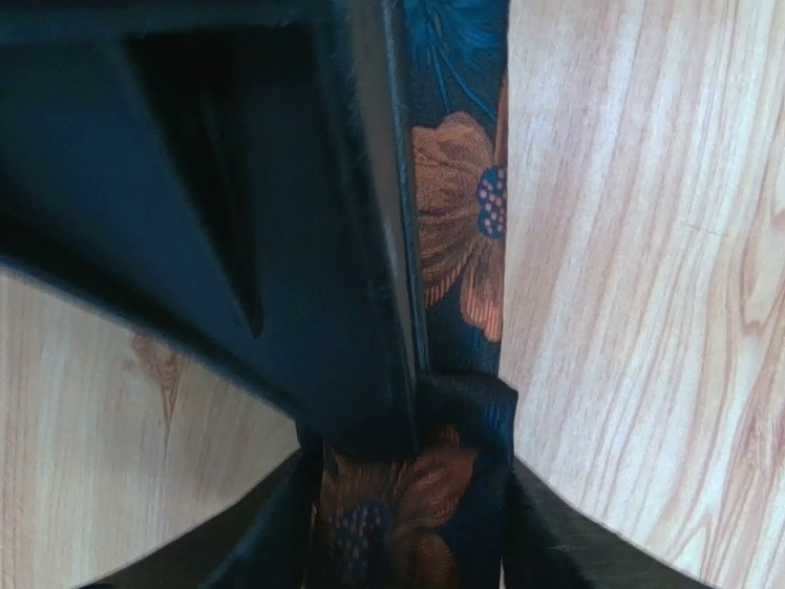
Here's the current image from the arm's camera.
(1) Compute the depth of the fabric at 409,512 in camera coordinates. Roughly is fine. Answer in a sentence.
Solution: Relative to the camera, the fabric at 409,512 sits at a depth of 117 mm.
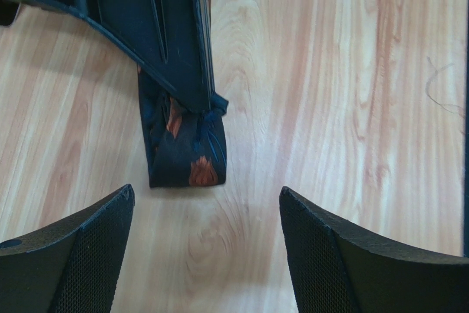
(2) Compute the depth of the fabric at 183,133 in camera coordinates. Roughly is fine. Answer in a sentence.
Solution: Relative to the camera, the fabric at 183,133 sits at a depth of 164 mm.
